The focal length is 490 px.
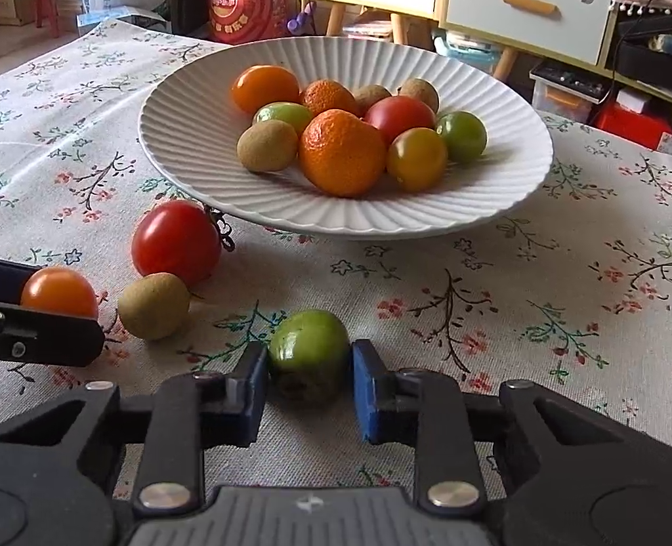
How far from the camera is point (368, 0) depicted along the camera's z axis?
1.028 m

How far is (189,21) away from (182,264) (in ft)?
4.522

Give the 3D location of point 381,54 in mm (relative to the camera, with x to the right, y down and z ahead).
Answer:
(32, -144, 301)

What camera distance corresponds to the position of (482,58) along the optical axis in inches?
40.58

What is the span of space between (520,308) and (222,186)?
5.24 inches

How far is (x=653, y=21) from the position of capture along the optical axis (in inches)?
29.01

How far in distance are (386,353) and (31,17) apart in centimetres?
227.3

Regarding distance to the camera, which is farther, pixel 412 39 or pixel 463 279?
pixel 412 39

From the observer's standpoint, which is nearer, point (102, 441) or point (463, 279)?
point (102, 441)

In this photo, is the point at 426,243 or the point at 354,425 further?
the point at 426,243

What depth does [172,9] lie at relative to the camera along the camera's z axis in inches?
47.47

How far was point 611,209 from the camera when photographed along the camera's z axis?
24.8 centimetres

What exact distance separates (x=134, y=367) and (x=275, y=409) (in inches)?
2.15

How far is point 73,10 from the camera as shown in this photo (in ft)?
4.552

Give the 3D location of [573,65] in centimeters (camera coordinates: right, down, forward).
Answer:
(54.4, -45.5, 93.8)

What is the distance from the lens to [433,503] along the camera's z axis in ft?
0.183

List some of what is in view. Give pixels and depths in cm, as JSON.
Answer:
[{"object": "brown fruit", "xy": [153, 306], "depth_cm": 16.2}, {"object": "orange tomato", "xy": [60, 293], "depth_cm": 14.9}, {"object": "plate", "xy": [509, 188], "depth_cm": 19.5}]

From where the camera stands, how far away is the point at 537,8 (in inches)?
33.44
